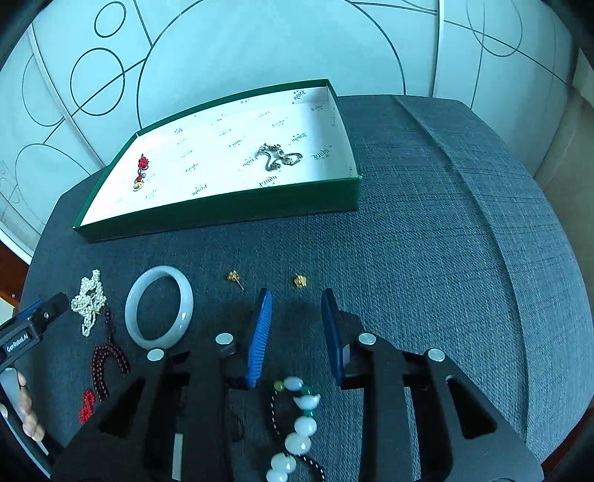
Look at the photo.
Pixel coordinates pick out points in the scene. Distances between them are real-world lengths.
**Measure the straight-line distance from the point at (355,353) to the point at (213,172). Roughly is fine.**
around 0.22 m

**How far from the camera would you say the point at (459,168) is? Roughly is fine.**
around 0.18 m

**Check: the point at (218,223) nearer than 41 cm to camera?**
yes

